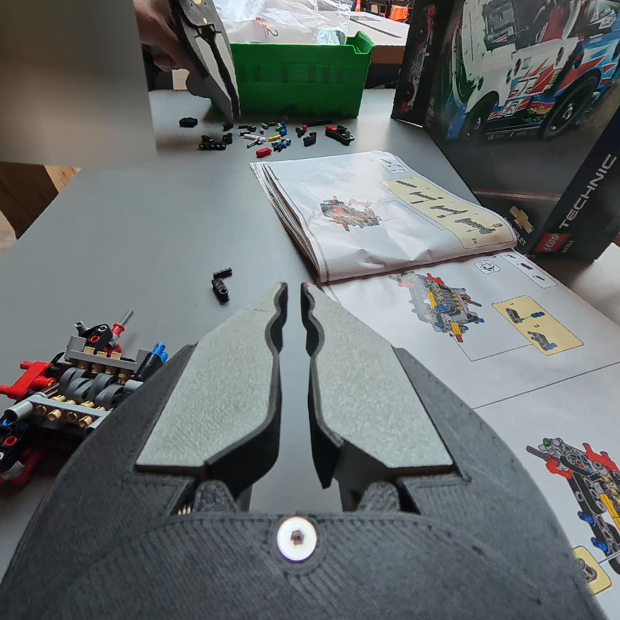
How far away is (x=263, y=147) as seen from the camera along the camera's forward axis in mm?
488

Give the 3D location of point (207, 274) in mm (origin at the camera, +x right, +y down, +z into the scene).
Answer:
(-89, -31, 275)

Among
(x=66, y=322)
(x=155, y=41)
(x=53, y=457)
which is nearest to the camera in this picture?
(x=53, y=457)

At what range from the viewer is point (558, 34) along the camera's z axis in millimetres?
286

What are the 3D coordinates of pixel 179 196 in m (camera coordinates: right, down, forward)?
(-0.153, -0.131, 0.370)

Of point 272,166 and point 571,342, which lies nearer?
point 571,342

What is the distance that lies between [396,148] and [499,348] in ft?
1.259

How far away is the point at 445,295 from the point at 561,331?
80 mm

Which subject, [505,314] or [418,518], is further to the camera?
[505,314]

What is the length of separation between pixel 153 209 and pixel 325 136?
0.316m

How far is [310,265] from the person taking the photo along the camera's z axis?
289mm

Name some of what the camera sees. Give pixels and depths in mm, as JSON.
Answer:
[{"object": "part-built engine assembly", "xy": [76, 385], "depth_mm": 160}, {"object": "open instruction booklet", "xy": [390, 214], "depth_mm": 346}]

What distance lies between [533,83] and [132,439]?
418mm

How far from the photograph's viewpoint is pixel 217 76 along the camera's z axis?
454mm

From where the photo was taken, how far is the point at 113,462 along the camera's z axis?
62mm

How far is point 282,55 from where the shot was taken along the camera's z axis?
0.529 metres

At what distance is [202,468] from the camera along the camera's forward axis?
0.062 metres

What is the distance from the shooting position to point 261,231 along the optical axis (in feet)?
1.068
